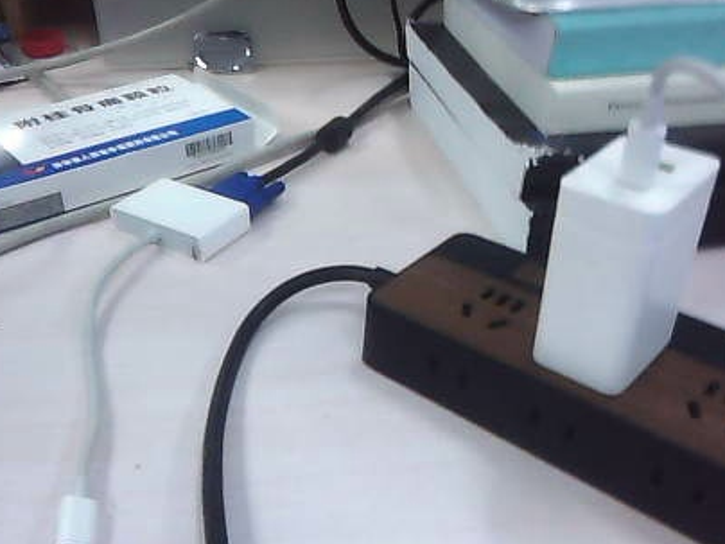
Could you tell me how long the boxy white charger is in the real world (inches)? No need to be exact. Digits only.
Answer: 3
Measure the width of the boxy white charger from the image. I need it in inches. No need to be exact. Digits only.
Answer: 2
